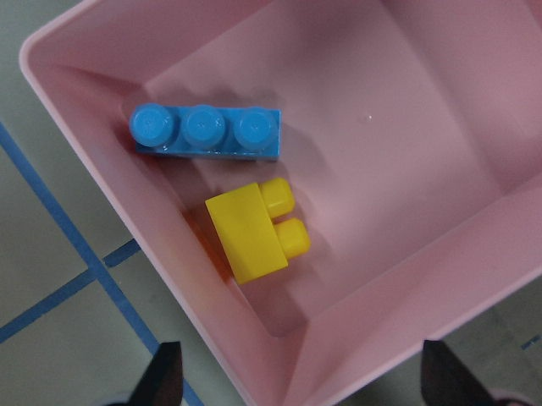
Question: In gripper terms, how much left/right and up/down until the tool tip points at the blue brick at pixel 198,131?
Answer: Left 57 millimetres and up 92 millimetres

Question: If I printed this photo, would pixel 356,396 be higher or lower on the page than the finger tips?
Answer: Lower

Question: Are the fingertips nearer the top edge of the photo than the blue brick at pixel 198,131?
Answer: No

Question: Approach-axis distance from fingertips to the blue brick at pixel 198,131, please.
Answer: Around 81 millimetres

